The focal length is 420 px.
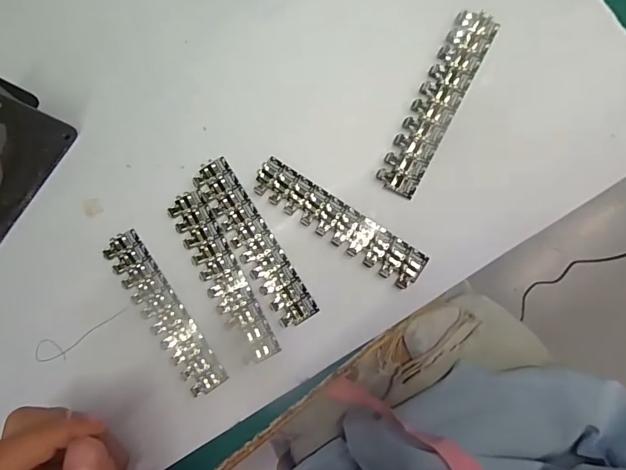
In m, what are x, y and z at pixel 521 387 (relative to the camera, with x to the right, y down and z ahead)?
(0.173, 0.127, 0.364)

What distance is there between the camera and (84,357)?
0.863 feet

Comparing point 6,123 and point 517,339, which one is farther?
point 517,339

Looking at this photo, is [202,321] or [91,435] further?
[202,321]

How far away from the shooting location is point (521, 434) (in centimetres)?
36.4

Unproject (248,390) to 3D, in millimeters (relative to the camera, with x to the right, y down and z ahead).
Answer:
(-39, 93, 251)

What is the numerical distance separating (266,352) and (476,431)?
230mm

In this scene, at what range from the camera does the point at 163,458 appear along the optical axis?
256mm

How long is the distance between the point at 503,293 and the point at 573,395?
70.4 centimetres

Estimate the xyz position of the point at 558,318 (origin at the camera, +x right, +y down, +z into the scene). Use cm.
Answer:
(57.5, 19.7, 103.3)

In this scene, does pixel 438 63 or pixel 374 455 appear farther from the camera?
pixel 374 455

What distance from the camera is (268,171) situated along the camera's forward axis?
251 millimetres

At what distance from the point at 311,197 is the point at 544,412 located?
274mm

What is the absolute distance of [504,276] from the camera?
102.2 cm

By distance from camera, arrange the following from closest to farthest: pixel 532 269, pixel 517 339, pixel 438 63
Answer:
pixel 438 63 < pixel 517 339 < pixel 532 269

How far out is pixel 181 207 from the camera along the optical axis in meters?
0.254

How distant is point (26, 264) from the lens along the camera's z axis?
10.52 inches

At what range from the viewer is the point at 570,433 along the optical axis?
36.0 centimetres

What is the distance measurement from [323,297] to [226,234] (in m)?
0.069

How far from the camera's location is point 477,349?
0.373 metres

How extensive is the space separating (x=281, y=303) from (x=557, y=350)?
3.310ft

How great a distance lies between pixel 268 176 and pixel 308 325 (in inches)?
3.64

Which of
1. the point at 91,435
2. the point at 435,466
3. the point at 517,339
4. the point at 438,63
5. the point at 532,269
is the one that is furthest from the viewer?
the point at 532,269
